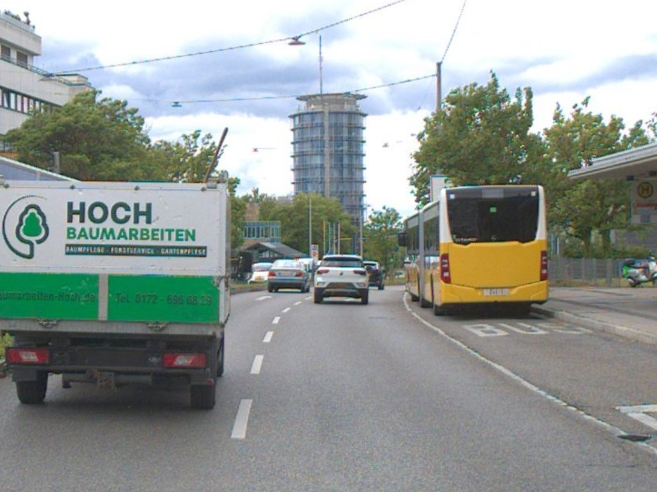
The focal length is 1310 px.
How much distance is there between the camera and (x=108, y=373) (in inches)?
450

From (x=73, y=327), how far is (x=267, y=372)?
246 inches

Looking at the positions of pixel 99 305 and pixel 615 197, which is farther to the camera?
pixel 615 197

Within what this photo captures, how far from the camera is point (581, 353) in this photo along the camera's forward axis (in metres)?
20.5

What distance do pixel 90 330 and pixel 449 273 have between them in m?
21.5

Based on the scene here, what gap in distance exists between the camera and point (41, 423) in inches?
452

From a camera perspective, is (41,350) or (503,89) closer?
(41,350)

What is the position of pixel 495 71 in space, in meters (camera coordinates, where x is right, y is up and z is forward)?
(6.30, 6.32, 51.25)

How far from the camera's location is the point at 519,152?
5066cm

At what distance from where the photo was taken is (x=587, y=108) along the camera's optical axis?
65.9m

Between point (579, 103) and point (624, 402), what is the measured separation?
5354 centimetres

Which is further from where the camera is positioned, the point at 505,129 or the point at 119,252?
the point at 505,129

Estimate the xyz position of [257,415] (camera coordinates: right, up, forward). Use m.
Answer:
(-0.67, -1.53, 12.40)

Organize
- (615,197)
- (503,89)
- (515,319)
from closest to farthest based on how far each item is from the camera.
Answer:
1. (515,319)
2. (503,89)
3. (615,197)

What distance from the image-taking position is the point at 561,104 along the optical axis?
68021 millimetres

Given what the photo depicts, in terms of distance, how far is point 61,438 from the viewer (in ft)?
35.0

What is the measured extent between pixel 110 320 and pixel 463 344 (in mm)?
13086

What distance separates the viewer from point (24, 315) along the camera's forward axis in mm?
11025

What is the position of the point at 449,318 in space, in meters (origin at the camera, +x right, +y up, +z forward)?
(2.86, -1.65, 32.01)

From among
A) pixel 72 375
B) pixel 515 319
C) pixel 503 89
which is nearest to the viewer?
pixel 72 375

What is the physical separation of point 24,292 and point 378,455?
3252mm

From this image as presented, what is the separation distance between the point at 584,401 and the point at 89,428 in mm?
5947

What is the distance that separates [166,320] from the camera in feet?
36.5
